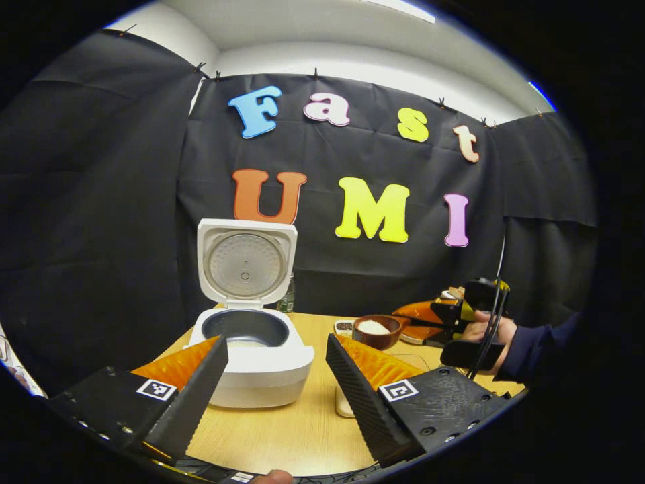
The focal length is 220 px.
### How distant is the open rice cooker @ (x=250, y=343) from pixel (x=136, y=122) in centimeters? Round it. Just the number.
98

### Give the depth of the open rice cooker @ (x=250, y=343) relative to the camera. Report lengths in centimeters. Round it. Just the number.
47

### How far back from the lens is pixel (x=385, y=308) in centimeters? Round it. Just the number.
94

### Next, the distance between pixel (x=136, y=156) and pixel (x=385, y=308). Report lengths in centimeters. Round it. Just the number.
130

